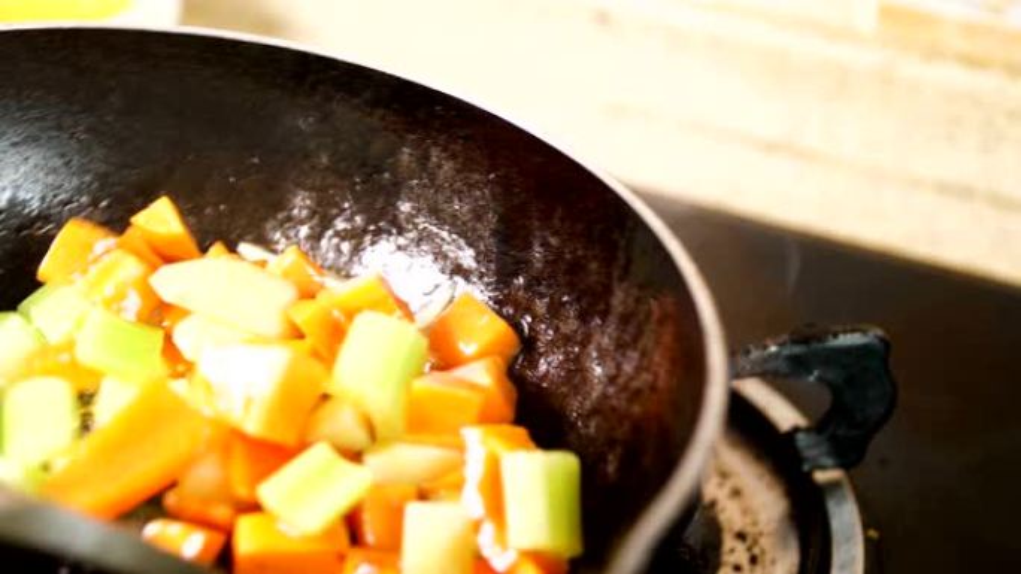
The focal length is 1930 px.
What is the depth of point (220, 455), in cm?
39.9
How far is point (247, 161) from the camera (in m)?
0.469
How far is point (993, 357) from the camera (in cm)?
52.1
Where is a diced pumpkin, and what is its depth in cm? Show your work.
Position in the image: (129, 455)
Opposite edges: (57, 503), (194, 410)
Span in the image = √((194 − 57)² + (503 − 410)²) = 166 px
Real span ≈ 3.3 cm
Distance = focal length × real span ÷ span in the image = 1930 × 3.3 ÷ 166 = 38.4 cm
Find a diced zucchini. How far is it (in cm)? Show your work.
Position in the image: (379, 369)
Opposite edges: (378, 439), (381, 313)
Span in the image = √((381 − 378)² + (439 − 313)²) = 126 px
Real span ≈ 2.7 cm
Distance = focal length × real span ÷ span in the image = 1930 × 2.7 ÷ 126 = 41.4 cm
